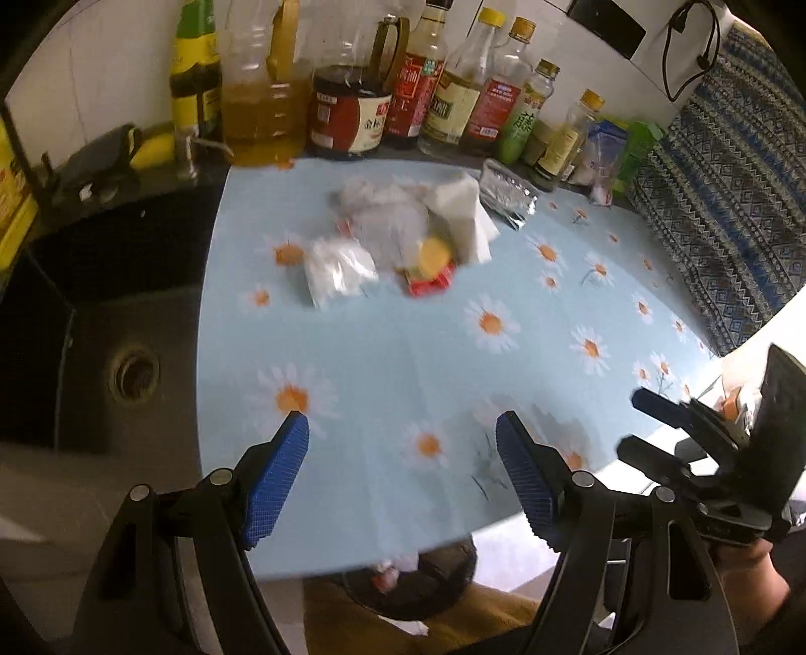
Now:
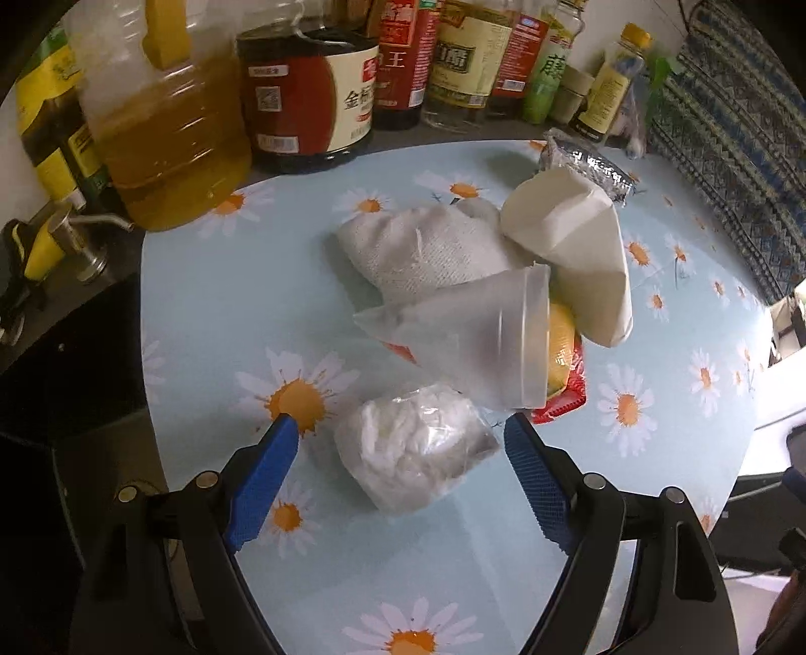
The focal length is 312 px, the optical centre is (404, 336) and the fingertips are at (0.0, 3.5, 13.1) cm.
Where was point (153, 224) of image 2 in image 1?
[240, 161]
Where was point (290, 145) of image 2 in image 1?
[328, 142]
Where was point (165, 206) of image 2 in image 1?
[250, 153]
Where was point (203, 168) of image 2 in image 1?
[277, 140]
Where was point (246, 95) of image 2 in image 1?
[312, 108]
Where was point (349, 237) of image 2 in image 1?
[343, 191]
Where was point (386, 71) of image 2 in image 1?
[396, 111]
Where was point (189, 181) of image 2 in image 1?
[268, 145]
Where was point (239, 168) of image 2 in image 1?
[296, 147]
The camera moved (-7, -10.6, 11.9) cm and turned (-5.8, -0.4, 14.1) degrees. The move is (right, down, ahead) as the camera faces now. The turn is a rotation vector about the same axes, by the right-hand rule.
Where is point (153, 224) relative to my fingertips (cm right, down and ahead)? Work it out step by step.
Same point in image 1: (240, 161)
Lens distortion: too large to triangulate
Depth by eye ≈ 15.9 cm
Right of the camera ≈ -18.0 cm
Down from the camera ≈ -8.1 cm
Offset = (right, down, depth) - fingertips = (-18.0, -8.1, 15.9) - (0.0, 3.5, 13.1) = (-18.0, -11.6, 2.8) cm
Between the fingers? no
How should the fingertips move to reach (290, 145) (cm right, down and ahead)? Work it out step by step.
Same point in image 1: (328, 142)
Lens distortion: too large to triangulate
Depth by eye ≈ 17.6 cm
Right of the camera ≈ -7.9 cm
Down from the camera ≈ -13.3 cm
Offset = (right, down, depth) - fingertips = (-7.9, -13.3, 17.6) - (0.0, 3.5, 13.1) = (-7.9, -16.8, 4.5) cm
Between the fingers? no
